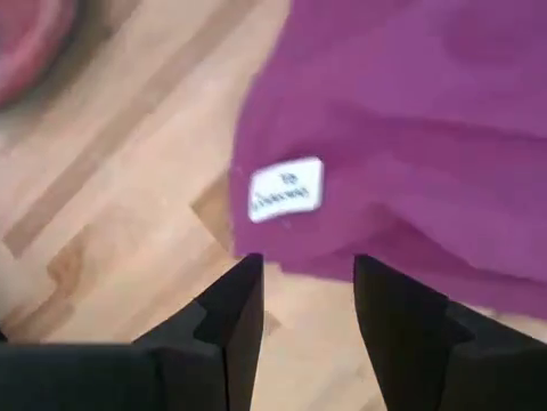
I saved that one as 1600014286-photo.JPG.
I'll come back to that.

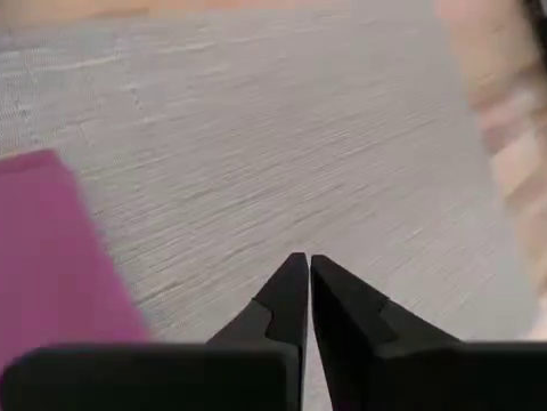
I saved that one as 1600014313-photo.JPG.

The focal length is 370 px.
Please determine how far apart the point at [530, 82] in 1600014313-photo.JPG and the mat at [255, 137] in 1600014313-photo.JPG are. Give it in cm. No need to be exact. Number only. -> 42
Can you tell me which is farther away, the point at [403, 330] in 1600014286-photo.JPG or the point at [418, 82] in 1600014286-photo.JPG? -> point at [418, 82] in 1600014286-photo.JPG
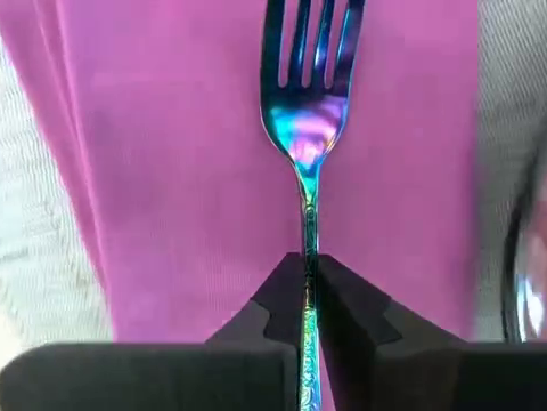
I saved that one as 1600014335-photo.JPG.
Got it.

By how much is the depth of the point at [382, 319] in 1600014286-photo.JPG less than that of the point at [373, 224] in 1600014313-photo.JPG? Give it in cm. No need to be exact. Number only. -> 21
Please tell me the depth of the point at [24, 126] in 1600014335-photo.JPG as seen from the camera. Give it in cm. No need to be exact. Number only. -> 11
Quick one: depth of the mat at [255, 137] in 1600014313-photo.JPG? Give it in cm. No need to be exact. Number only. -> 25
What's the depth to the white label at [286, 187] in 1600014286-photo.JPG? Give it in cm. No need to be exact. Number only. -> 24
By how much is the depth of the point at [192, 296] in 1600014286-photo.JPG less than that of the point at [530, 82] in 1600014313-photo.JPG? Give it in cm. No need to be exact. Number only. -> 20
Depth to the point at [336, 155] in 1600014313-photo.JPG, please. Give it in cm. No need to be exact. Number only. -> 28
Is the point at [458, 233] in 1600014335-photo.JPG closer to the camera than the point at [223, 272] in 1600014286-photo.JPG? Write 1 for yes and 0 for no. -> 1
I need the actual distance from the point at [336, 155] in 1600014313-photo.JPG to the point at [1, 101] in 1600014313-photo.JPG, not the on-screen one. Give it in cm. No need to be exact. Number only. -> 21
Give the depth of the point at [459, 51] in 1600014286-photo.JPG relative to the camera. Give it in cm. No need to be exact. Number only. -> 22
